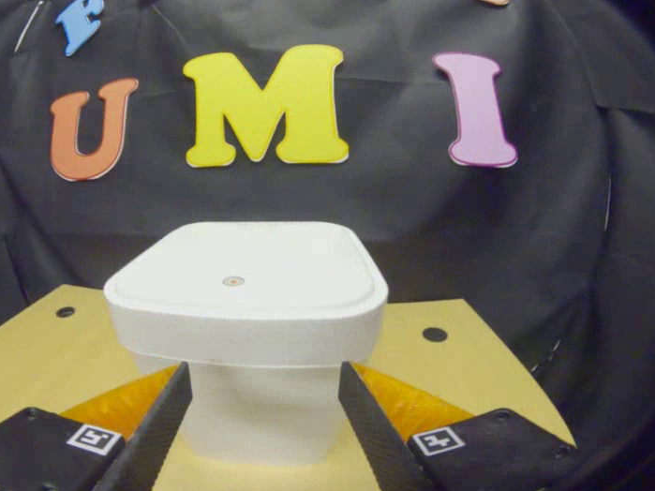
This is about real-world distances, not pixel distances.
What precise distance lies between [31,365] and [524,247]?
1.092 metres

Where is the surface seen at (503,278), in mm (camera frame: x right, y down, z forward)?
(436, 90, 639)

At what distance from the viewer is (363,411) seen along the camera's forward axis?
11.2 centimetres

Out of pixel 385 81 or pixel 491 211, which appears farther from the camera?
pixel 491 211

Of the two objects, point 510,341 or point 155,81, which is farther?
point 510,341

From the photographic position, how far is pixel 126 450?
0.177 feet

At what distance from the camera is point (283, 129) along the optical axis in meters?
0.559

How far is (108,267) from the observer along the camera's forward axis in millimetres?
623

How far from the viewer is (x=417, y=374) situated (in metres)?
0.449

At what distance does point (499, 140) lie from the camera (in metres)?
0.524

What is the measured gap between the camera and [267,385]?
0.574 feet

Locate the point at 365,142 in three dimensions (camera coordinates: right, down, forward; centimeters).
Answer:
(8.3, -22.7, 56.4)

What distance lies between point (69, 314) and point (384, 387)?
0.745 meters

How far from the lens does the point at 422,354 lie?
499 millimetres

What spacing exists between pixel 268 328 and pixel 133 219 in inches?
24.05

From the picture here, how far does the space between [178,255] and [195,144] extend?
1.476 feet

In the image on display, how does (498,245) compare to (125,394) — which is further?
(498,245)
